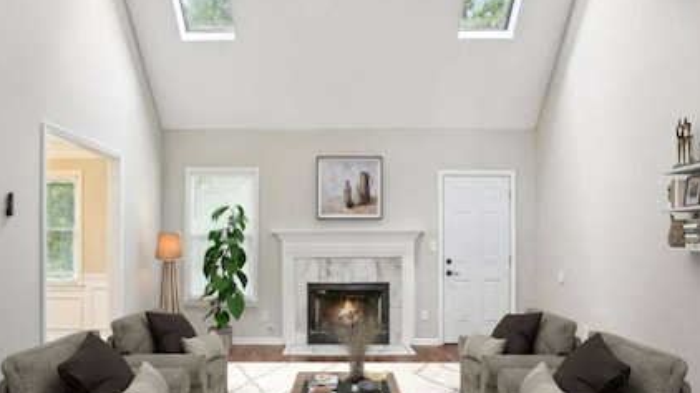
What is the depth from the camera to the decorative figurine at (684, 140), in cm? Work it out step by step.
Edge pixels: (684, 116), (684, 165)
True size parallel to the image plane ≈ 34.4 cm
Size in the image = 165 - 116 = 49 px
Focal length ≈ 540 px
Depth = focal length · true size / size in the image = 540 · 34.4 / 49 = 379.1 cm
